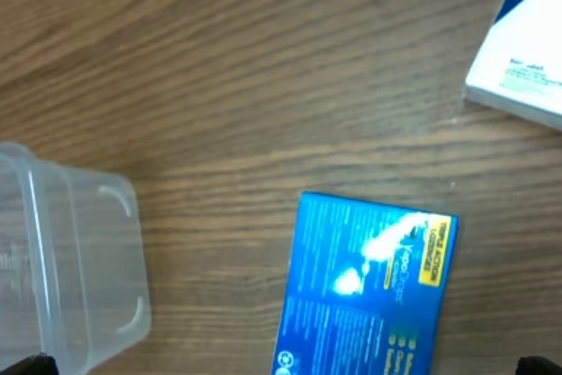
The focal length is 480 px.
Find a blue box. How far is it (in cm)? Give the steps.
Location: (372, 248)
Edges: (286, 298), (437, 325)
Apparent size = sqrt((437 - 286)^2 + (325 - 298)^2) = 153 px
Actual size ≈ 7.8 cm
Depth = focal length * actual size / apparent size = 480 * 7.8 / 153 = 24.5 cm
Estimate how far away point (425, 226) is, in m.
0.233
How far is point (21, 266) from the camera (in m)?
0.349
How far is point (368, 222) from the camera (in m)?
0.242
